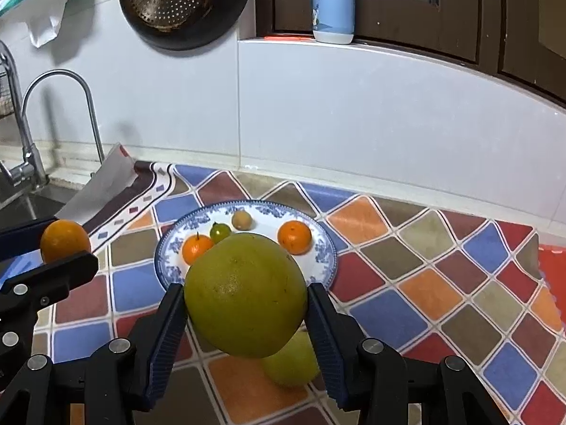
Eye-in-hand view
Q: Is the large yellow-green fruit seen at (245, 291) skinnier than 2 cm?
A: no
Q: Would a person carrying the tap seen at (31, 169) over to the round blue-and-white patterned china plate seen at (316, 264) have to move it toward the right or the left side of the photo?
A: right
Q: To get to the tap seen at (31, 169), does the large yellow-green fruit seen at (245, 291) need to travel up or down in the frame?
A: up
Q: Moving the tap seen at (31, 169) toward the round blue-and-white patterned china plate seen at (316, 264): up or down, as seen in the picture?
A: down
